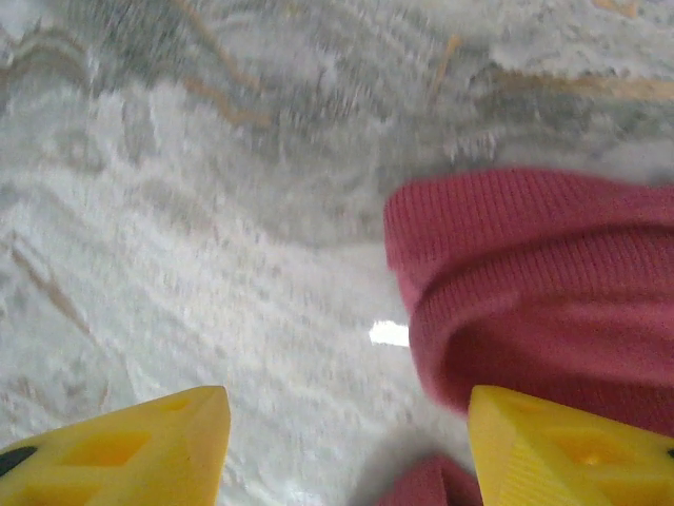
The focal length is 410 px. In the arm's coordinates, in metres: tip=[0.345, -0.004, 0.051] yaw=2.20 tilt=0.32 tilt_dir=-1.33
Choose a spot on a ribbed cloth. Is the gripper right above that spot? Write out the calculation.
Ribbed cloth: at (534, 271)
Spot straight below the gripper: (383, 330)
Error right in the image ≈ 0.037 m
Error up in the image ≈ 0.029 m
Image right, in the arm's axes = (cos(yaw), sin(yaw)) = (cos(2.20), sin(2.20)) = (-0.589, 0.808)
Image up, in the arm's axes = (-sin(yaw), cos(yaw)) = (-0.808, -0.589)
Move = error right * image right + error up * image up = 0.037 * (-0.589, 0.808) + 0.029 * (-0.808, -0.589) = (-0.045, 0.013) m
Goal = tip + move = (0.345, -0.004) + (-0.045, 0.013) = (0.300, 0.009) m
Distance to move = sqrt((-0.045)^2 + 0.013^2) = 0.047 m
Lined up (within 0.02 m)? 0.047 >= 0.02, so no
